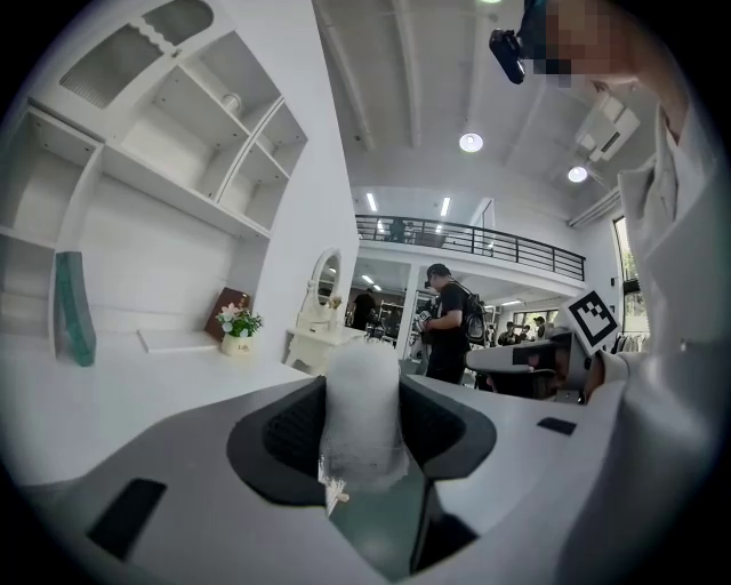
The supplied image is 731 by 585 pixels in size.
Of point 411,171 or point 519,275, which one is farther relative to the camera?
point 411,171

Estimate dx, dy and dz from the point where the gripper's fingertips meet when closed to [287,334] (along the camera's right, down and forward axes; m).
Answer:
(-0.602, 0.275, 1.191)

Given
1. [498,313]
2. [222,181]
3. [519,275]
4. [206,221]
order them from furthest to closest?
1. [498,313]
2. [519,275]
3. [206,221]
4. [222,181]

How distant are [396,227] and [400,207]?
950mm

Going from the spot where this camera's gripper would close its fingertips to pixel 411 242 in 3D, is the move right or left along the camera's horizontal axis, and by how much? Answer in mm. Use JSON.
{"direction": "right", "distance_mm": 1308}

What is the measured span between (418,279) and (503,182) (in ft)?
12.882

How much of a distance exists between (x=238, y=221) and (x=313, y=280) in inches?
39.11

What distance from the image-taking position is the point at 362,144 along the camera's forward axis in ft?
13.459

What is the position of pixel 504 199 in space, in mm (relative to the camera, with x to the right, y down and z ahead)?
(4079, -2690, 3736)

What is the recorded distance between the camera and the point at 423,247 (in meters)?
3.942

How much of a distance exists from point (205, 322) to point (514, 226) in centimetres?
626.0

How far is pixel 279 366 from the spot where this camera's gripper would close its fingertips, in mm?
615

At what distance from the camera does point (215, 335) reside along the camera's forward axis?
0.590 metres

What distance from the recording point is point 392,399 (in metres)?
0.090

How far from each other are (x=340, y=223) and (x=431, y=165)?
13.725 feet

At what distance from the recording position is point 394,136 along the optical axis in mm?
3856

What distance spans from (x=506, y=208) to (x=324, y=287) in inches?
217.84

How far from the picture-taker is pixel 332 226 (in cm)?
172.3

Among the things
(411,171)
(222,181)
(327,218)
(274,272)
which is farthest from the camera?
(411,171)

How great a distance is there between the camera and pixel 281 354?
1260mm

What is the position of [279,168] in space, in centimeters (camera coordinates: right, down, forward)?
(-37.0, -56.3, 63.5)

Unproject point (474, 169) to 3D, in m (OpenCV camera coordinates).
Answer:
(3.203, -3.510, 3.750)

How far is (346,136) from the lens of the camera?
382.0 centimetres

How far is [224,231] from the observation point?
670 millimetres

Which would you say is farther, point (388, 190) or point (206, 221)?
point (388, 190)

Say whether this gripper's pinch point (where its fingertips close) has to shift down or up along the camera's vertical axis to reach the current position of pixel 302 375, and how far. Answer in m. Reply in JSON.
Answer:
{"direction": "down", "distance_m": 0.239}

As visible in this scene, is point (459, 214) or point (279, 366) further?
point (459, 214)
